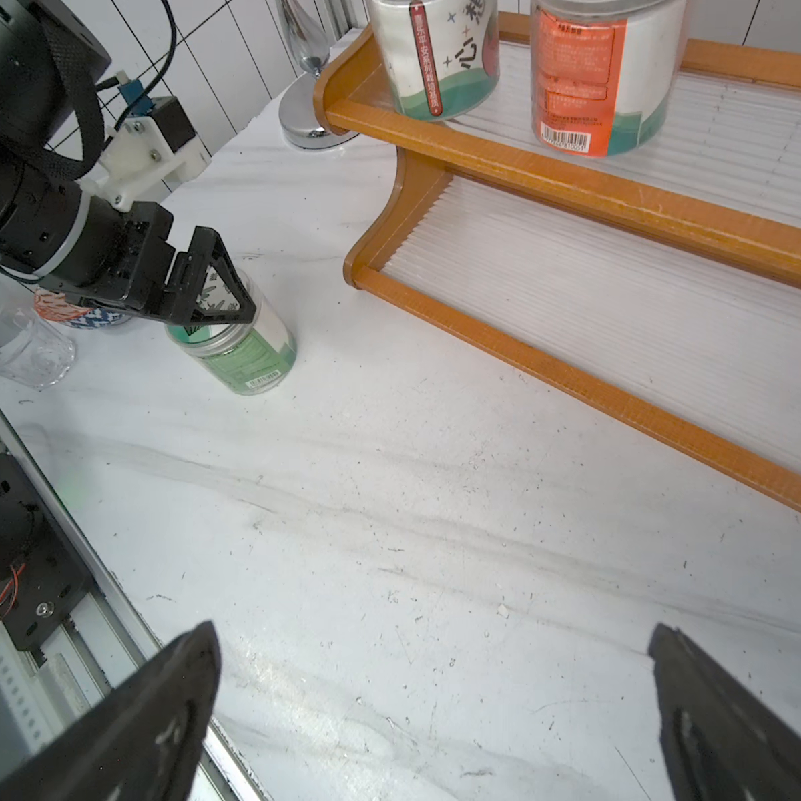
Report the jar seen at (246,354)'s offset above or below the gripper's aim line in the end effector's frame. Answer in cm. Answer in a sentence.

The up/down offset of the jar seen at (246,354) from the tool axis, in the gripper's frame, is 5.5 centimetres down.

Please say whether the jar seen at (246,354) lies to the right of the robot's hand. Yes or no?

no

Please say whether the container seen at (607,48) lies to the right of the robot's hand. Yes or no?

yes

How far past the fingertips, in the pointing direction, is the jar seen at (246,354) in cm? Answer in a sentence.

To be level with the jar seen at (246,354), the gripper must still advance 30.7 centimetres.

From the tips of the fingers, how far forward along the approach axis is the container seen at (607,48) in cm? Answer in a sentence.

Only counting the approach direction, the container seen at (607,48) is forward of the fingertip plane by 20.9 centimetres.

